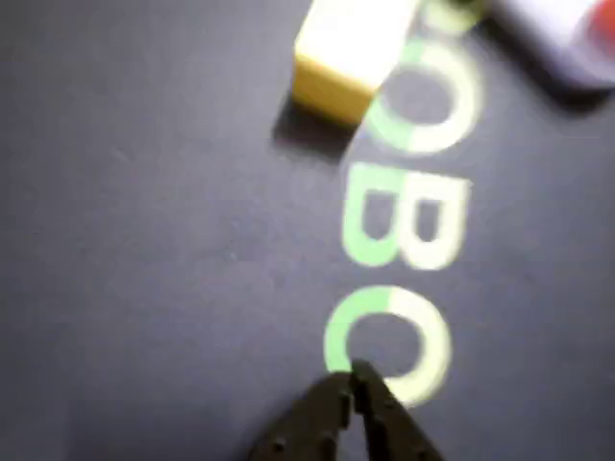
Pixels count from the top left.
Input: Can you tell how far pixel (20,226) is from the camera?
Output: 10.9 cm.
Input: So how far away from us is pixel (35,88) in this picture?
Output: 11.1 cm.
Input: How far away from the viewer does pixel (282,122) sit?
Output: 12.0 cm.
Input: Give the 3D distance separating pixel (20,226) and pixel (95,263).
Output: 2.7 cm.
